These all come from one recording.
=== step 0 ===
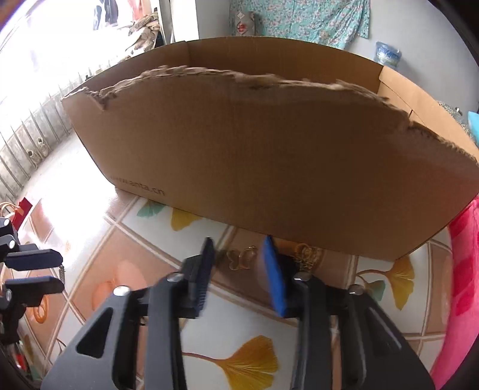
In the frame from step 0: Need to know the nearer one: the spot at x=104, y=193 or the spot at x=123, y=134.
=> The spot at x=123, y=134.
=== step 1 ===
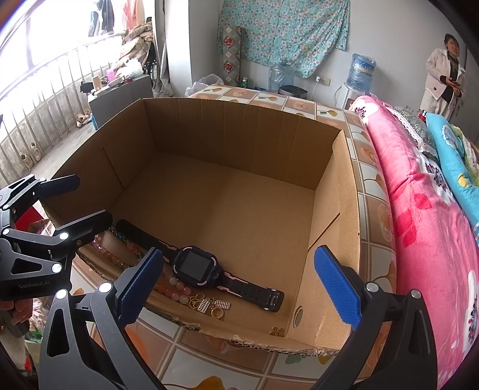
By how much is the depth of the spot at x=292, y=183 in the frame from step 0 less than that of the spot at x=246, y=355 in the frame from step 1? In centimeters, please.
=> 6.3 cm.
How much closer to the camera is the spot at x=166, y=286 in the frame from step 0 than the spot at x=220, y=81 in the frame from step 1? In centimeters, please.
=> 156.3 cm.
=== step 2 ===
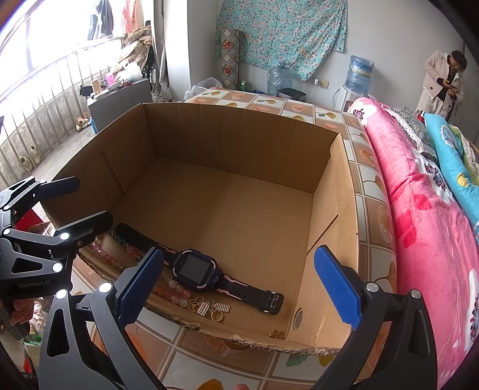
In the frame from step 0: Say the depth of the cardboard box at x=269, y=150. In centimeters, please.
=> Approximately 7.2 cm.
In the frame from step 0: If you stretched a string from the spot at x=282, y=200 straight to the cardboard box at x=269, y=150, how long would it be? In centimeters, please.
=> Approximately 3.4 cm.
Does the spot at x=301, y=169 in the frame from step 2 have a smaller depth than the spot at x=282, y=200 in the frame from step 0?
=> No.
